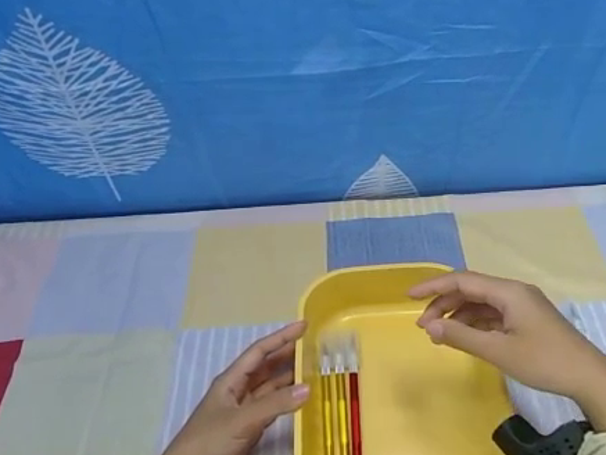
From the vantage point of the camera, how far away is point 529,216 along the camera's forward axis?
2.329 feet

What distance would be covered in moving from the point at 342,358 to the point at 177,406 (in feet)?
0.486

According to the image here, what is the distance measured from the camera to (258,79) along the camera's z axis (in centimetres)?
62.3

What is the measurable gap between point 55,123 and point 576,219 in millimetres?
555

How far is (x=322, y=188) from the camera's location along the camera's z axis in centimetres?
75.1

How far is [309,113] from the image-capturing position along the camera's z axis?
663 mm

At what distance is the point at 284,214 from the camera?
0.740 metres

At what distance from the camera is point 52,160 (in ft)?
2.303

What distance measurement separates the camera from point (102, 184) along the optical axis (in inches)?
29.04

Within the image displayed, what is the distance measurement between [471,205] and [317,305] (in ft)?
0.804

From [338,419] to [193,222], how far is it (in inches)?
11.73

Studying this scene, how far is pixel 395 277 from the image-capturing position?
23.71 inches

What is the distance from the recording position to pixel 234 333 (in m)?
0.642

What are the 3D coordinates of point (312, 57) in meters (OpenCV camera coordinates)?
(0.009, -0.178, 0.601)

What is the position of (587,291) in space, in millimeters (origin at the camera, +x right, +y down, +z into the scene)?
(284, 73, 631)

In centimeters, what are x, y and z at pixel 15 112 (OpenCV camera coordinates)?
(-27.2, -12.3, 64.8)

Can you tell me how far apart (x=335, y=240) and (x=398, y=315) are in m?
0.141

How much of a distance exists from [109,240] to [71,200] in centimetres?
7.0
